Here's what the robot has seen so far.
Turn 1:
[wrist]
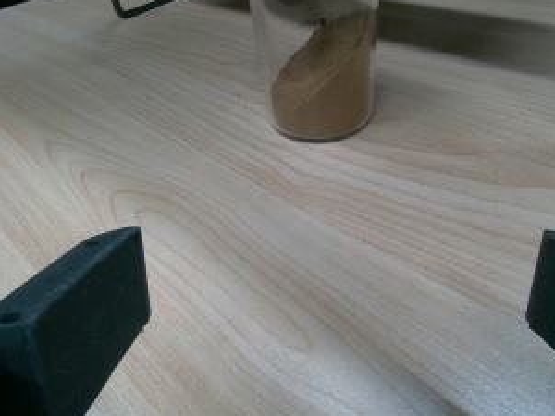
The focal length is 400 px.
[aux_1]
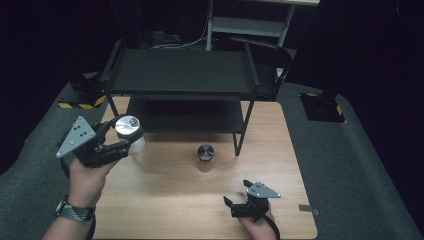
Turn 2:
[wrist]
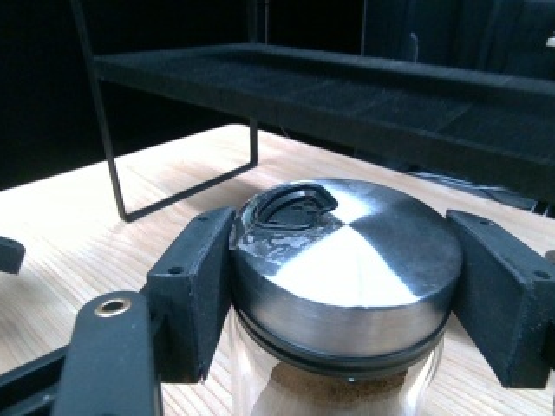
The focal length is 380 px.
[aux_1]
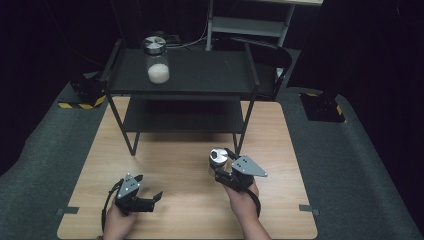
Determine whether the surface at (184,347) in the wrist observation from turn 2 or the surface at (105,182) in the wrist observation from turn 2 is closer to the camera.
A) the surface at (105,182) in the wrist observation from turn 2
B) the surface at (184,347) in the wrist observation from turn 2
B
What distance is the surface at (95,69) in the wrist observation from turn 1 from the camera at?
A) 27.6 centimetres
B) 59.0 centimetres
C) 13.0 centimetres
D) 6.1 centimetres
A
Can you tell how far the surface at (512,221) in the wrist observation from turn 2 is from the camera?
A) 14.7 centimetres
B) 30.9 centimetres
B
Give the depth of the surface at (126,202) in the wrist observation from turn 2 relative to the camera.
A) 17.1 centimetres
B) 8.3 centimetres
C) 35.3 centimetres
C
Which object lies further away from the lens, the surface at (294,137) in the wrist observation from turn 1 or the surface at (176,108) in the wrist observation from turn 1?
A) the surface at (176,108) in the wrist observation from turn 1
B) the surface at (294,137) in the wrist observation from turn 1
A
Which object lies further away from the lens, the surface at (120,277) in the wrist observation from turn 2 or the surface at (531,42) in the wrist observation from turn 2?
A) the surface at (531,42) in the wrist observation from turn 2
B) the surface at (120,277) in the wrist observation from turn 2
A
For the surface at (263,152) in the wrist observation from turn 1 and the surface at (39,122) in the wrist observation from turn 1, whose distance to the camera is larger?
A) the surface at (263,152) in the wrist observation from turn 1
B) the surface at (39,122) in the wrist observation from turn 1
B
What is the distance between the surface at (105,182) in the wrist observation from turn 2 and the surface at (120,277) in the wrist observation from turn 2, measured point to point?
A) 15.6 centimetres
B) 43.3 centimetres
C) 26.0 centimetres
A
